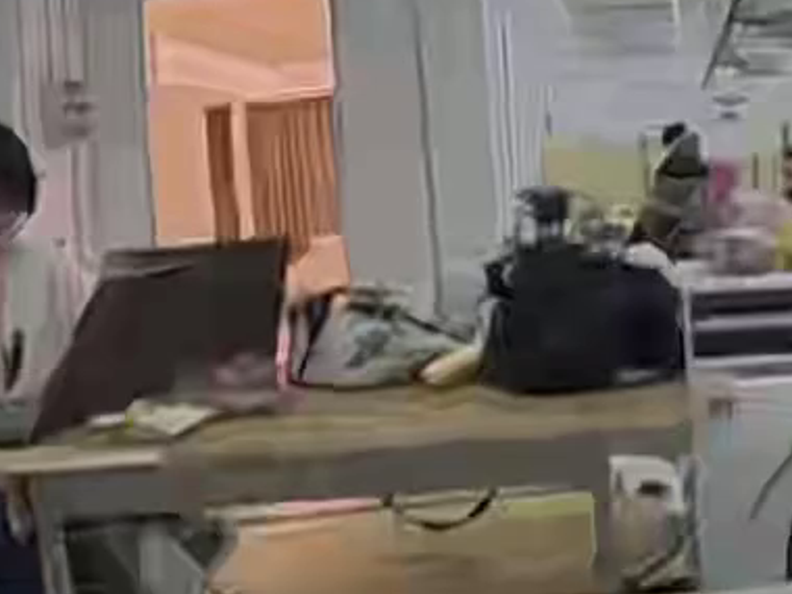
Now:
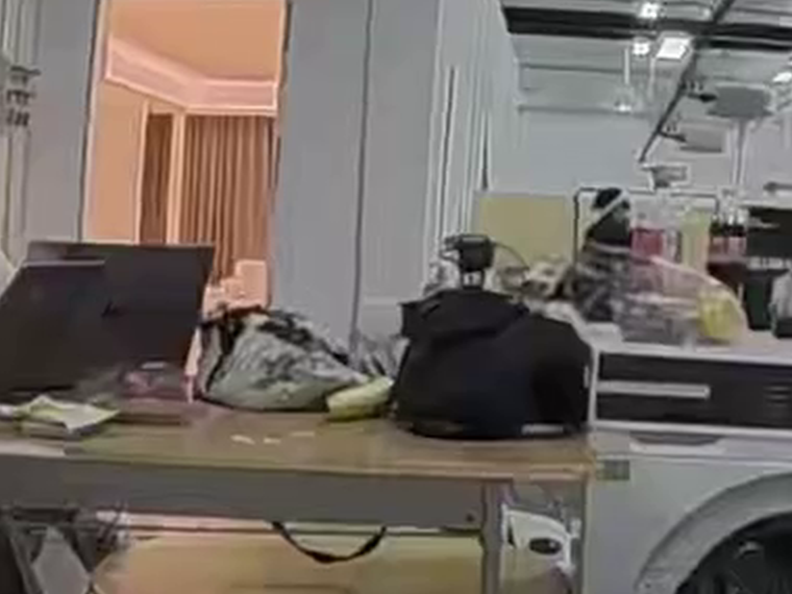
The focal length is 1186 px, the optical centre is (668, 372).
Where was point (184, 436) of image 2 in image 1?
[283, 425]
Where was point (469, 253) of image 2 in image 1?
[544, 205]
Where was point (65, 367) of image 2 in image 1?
[156, 372]
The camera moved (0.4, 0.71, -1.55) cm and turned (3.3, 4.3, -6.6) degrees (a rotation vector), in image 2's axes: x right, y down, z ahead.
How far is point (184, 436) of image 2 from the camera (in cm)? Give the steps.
In image 1: (283, 425)
Lens distortion: too large to triangulate
Depth ≈ 125.6 cm
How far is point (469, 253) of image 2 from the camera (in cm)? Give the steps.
In image 1: (544, 205)
Lens distortion: small
Corrected for the turn = (544, 205) rotated by (-3.3, -4.3, 6.6) degrees = (471, 254)
Shift in x = 471 - 469 = 2 px, too small to triangulate
Depth ≈ 278.2 cm
